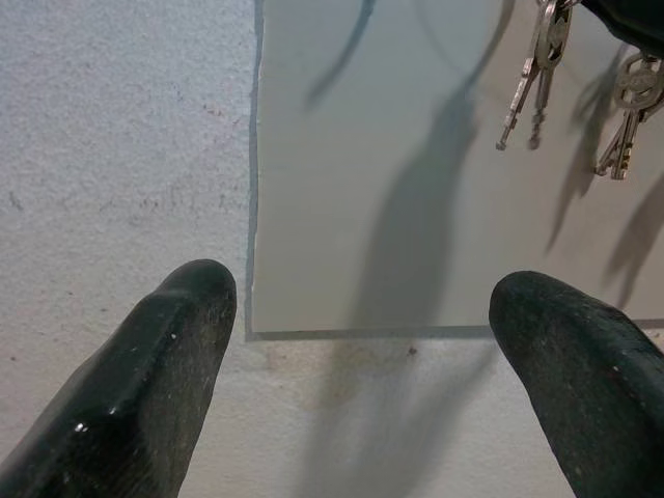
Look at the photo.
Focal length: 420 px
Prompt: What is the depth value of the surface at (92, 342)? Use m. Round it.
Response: 0.20 meters

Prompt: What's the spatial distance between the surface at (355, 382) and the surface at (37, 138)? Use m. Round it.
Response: 0.19 meters

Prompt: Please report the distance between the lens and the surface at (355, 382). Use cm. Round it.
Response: 24 centimeters

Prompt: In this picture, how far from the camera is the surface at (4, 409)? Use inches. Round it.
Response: 8 inches

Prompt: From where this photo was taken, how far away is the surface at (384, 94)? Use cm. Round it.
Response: 18 centimeters

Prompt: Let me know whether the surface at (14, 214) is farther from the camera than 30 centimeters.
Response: no

